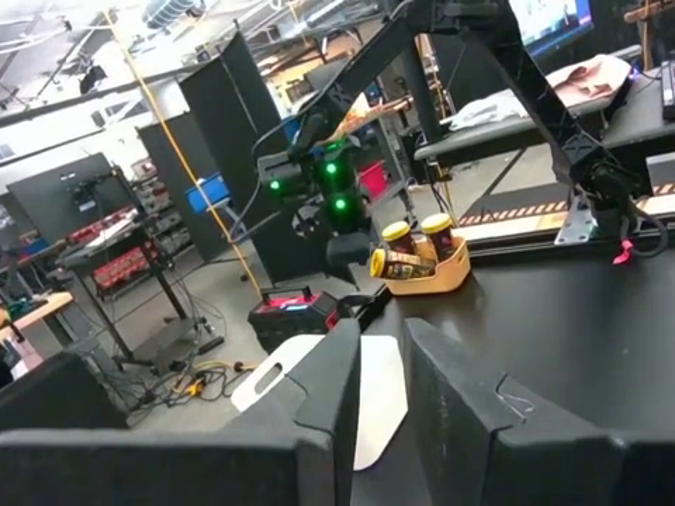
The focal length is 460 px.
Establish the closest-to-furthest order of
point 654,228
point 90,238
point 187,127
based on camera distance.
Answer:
point 654,228 < point 90,238 < point 187,127

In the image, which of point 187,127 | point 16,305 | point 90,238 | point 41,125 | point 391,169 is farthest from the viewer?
point 41,125

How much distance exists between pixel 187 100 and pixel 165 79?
2.450 m

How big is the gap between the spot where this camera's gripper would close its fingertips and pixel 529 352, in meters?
0.494

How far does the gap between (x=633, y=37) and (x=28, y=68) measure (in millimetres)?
5757

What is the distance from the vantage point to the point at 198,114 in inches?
130.64

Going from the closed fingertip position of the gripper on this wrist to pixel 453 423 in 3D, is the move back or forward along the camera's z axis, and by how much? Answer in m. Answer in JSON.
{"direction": "back", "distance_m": 0.039}

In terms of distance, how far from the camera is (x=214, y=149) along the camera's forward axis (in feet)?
11.191

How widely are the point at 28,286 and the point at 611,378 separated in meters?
3.175

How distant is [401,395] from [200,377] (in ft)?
8.493

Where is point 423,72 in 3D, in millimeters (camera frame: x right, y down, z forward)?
(223, -465, 1174)

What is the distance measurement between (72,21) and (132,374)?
12.619 feet

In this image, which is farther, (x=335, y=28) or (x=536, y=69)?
(x=335, y=28)

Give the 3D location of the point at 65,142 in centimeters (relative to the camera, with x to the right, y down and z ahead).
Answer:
(-296.3, -120.1, 495.1)

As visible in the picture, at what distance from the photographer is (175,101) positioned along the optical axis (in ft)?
17.929

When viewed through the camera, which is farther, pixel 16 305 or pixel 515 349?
pixel 16 305

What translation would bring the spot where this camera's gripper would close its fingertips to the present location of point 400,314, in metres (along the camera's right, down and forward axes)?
(0.094, 0.083, 0.655)

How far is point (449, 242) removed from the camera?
754mm

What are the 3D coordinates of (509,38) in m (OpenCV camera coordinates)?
(0.217, -0.270, 0.572)

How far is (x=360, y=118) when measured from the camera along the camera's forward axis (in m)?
3.300

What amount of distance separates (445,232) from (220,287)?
3.973 m

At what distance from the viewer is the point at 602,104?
0.886 meters

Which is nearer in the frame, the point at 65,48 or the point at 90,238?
the point at 90,238

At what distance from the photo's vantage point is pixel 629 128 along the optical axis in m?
0.905

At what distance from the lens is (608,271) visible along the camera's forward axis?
62.1 cm

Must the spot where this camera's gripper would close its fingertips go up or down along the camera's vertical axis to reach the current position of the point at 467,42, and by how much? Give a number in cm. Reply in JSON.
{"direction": "up", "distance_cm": 28.7}

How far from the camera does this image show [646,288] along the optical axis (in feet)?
1.818
